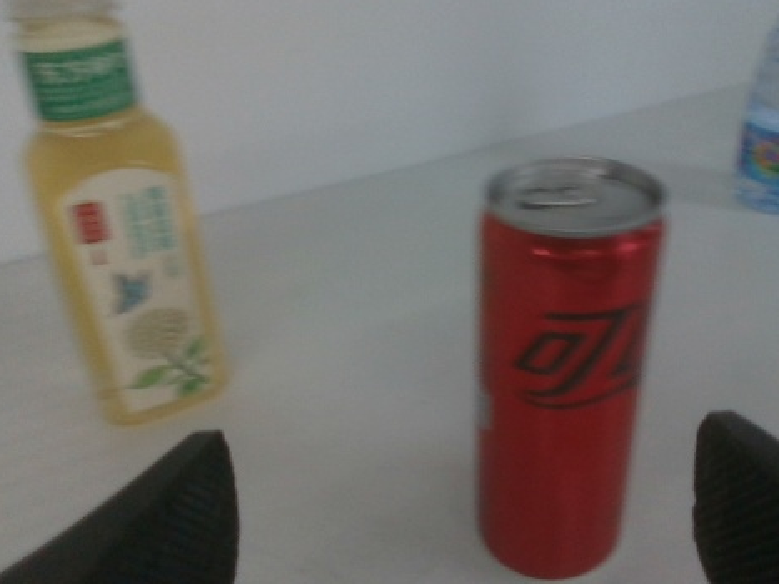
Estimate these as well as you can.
If this photo were rotated 90 degrees clockwise, would the yellow bottle at 105,172 end up nearer the top or bottom?
=> top
If the yellow bottle at 105,172 were shoved to the left across the picture, would it head toward the middle or the edge?
=> the edge
